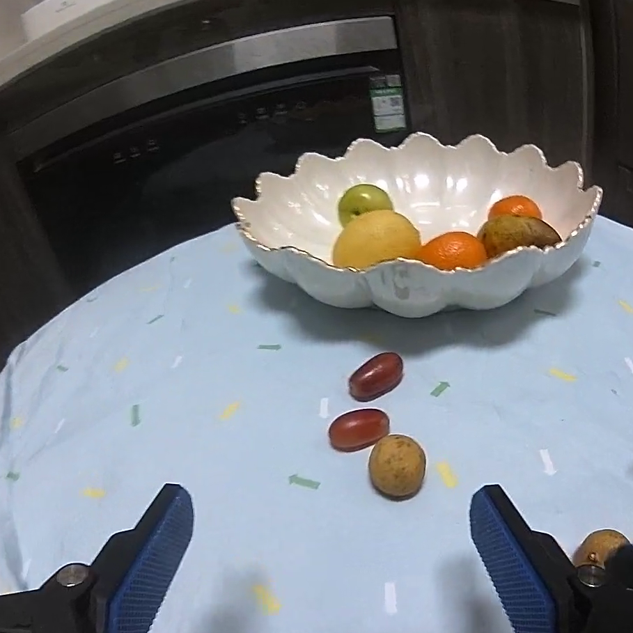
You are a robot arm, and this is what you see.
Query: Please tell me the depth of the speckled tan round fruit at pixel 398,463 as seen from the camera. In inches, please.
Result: 6.8 in or so.
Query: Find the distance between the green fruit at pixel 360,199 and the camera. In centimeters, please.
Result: Roughly 32.9 cm.
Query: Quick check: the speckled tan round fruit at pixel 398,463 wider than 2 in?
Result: No
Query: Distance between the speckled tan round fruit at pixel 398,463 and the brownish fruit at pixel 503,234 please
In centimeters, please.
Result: About 15.5 cm, straight-line.
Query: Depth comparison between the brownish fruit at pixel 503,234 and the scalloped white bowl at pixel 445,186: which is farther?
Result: It's the scalloped white bowl.
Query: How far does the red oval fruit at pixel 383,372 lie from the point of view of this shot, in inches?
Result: 9.0 in, roughly.
